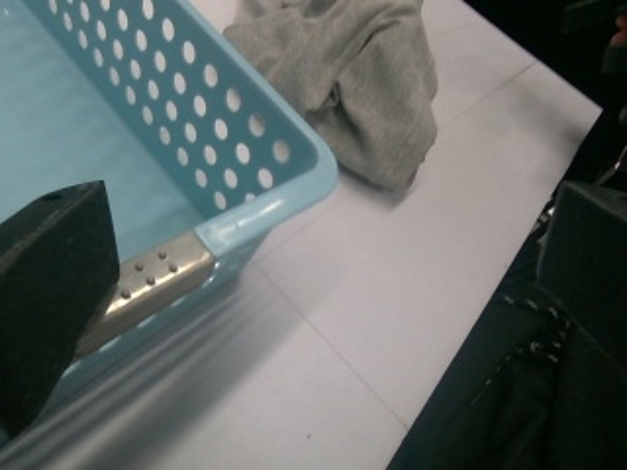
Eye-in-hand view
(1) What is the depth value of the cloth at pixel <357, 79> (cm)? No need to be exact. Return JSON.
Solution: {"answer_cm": 26}
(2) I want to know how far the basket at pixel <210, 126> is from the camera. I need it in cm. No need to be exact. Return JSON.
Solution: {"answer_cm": 18}
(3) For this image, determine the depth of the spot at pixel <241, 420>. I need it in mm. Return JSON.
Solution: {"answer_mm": 164}
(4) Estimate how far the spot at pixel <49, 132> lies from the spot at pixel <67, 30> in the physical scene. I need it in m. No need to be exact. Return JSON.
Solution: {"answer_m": 0.06}
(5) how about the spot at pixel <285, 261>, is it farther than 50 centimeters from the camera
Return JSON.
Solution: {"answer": false}
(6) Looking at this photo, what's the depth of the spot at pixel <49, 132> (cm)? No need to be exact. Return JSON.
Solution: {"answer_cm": 20}
